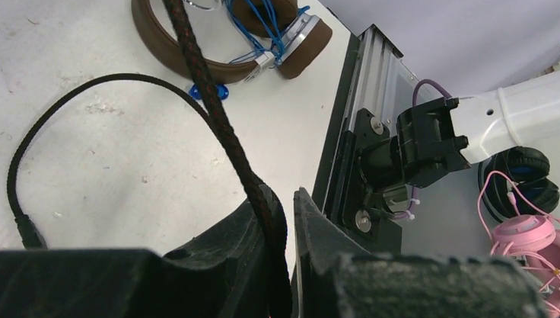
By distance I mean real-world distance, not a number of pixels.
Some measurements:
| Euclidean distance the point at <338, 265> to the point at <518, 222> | 71.3 cm. |
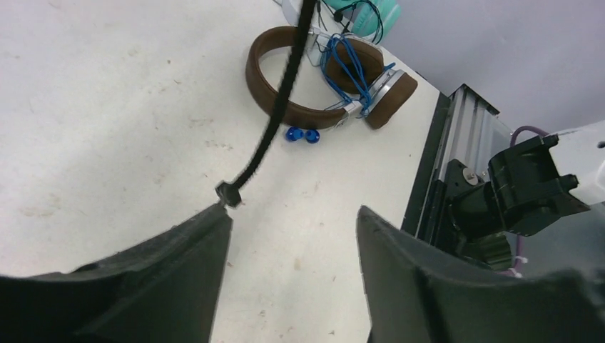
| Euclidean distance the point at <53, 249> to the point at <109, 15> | 26.4 cm. |
